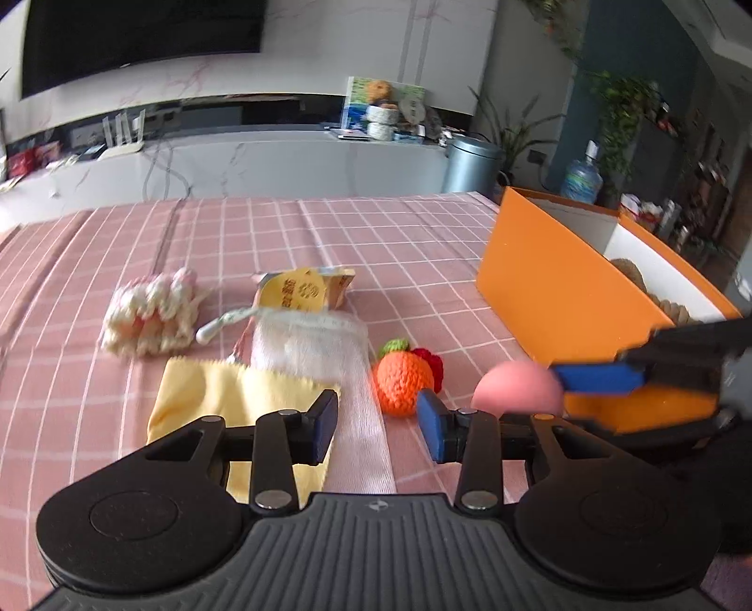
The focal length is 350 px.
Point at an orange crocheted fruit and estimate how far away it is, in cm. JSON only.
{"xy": [400, 374], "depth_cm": 20.8}
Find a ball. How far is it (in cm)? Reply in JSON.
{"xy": [518, 387], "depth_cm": 16.1}
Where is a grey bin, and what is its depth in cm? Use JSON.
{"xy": [473, 164], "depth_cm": 138.7}
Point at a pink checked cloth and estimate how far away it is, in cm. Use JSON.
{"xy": [419, 238], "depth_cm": 44.1}
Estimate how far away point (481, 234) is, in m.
0.486
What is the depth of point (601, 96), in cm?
169.1
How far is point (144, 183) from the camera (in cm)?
109.6
